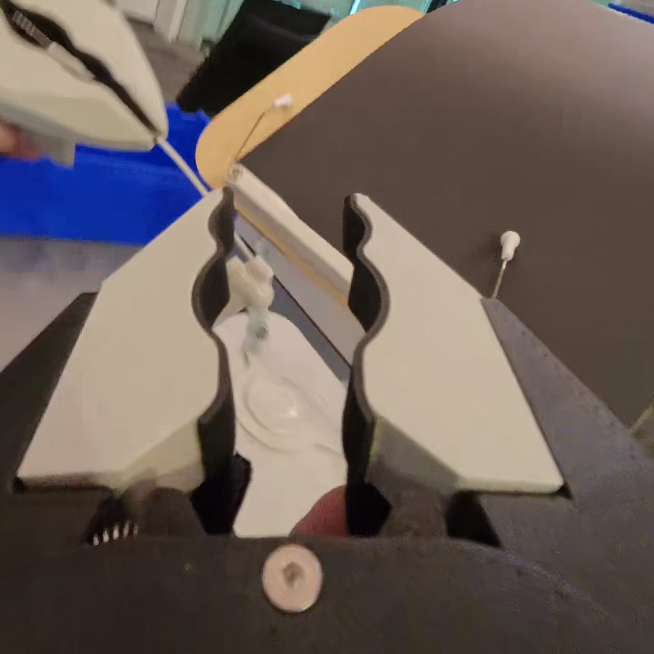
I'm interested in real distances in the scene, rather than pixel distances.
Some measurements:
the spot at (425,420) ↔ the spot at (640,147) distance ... 338 millimetres
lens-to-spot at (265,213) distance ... 308 millimetres
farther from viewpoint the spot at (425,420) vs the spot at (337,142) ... the spot at (337,142)
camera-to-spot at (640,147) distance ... 321 millimetres
